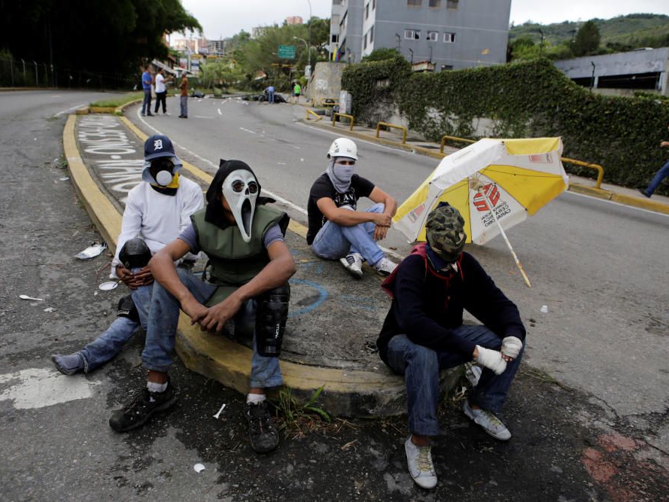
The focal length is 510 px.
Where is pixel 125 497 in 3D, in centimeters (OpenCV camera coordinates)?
(-95, 112, 232)

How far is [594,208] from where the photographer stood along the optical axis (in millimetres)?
10614

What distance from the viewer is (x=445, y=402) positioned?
3.23 m

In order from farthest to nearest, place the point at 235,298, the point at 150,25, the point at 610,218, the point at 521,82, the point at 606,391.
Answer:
the point at 150,25, the point at 521,82, the point at 610,218, the point at 606,391, the point at 235,298

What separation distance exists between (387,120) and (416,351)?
23724 mm

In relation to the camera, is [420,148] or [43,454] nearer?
[43,454]

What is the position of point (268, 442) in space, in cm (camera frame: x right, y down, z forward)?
(-34, 99, 264)

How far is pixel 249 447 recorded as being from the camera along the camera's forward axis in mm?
2705

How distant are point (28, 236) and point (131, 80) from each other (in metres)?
60.4

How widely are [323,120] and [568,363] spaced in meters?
27.4

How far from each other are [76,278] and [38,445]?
7.58 feet

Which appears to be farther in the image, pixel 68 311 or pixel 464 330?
pixel 68 311

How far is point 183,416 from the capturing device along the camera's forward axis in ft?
9.57

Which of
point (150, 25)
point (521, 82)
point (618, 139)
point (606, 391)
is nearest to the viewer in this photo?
point (606, 391)

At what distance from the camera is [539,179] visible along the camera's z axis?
555cm

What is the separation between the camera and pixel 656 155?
1307 centimetres

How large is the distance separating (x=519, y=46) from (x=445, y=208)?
86.3 m

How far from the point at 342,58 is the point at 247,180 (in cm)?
6912

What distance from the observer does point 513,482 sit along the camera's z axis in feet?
8.49

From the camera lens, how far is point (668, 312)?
4.97 meters

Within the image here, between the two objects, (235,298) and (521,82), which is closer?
(235,298)

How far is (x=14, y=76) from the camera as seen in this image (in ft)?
113

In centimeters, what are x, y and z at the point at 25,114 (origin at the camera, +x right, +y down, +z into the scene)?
(-1027, -454, 1695)
